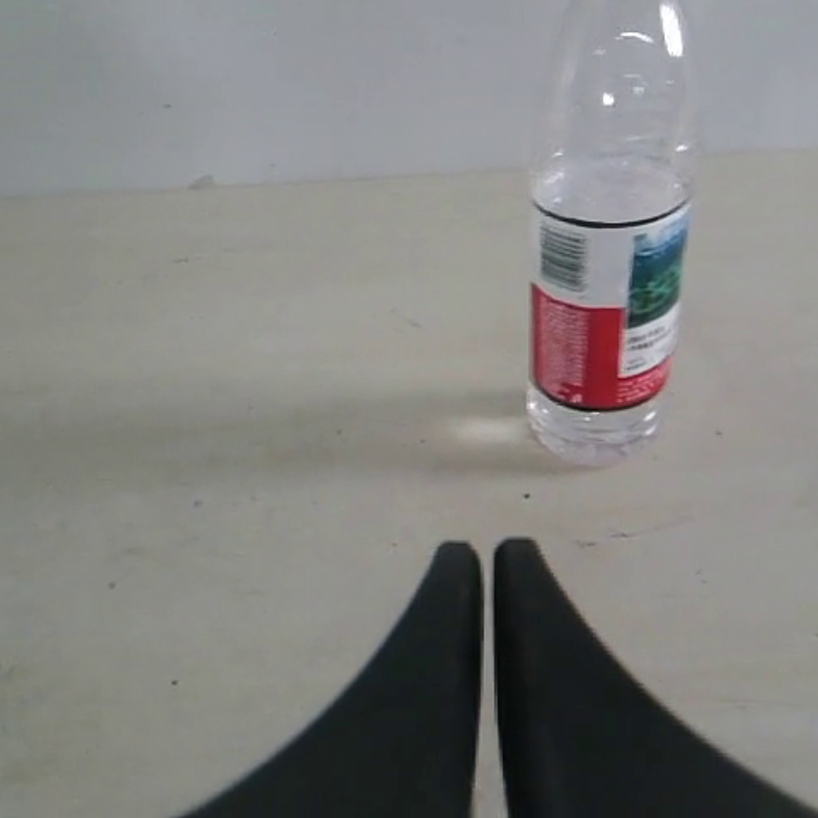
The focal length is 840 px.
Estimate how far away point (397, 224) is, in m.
0.605
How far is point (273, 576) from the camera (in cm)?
34.7
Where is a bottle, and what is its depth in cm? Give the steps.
Pixel: (614, 162)
Edges: (535, 228), (685, 235)
Size in the image = sqrt((685 - 535)**2 + (235 - 228)**2) = 150 px
Actual size ~ 5.8 cm
Depth = focal length * actual size / size in the image = 840 * 5.8 / 150 = 32.5 cm
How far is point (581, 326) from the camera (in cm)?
33.9
